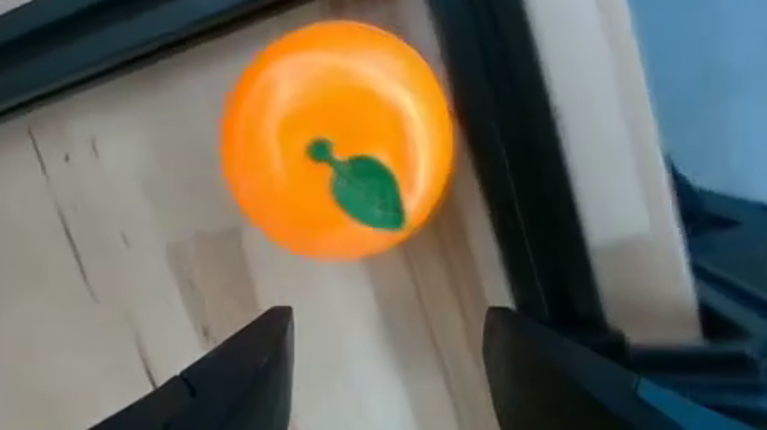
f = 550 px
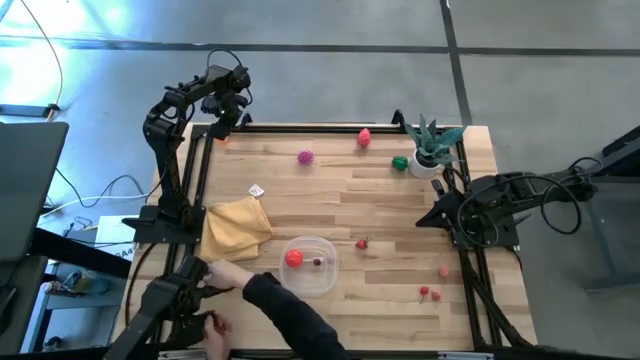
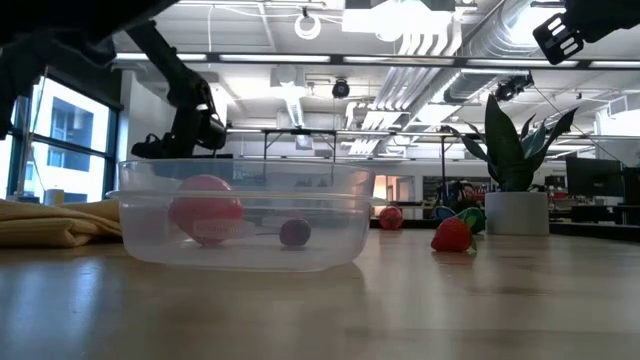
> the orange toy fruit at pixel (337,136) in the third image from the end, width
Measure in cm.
roughly 4.8 cm
